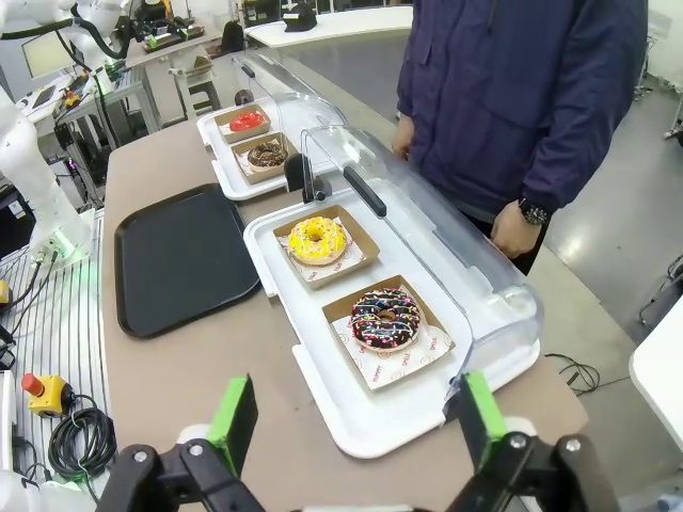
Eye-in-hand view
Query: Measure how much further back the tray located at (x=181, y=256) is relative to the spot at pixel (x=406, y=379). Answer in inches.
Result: 9.7 inches
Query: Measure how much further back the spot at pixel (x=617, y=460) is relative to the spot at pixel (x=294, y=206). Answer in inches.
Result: 11.9 inches
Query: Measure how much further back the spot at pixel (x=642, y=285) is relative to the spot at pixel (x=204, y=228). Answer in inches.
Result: 25.1 inches
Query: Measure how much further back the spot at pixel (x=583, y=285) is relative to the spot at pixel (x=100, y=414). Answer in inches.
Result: 34.3 inches
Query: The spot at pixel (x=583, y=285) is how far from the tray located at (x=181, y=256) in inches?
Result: 62.9 inches
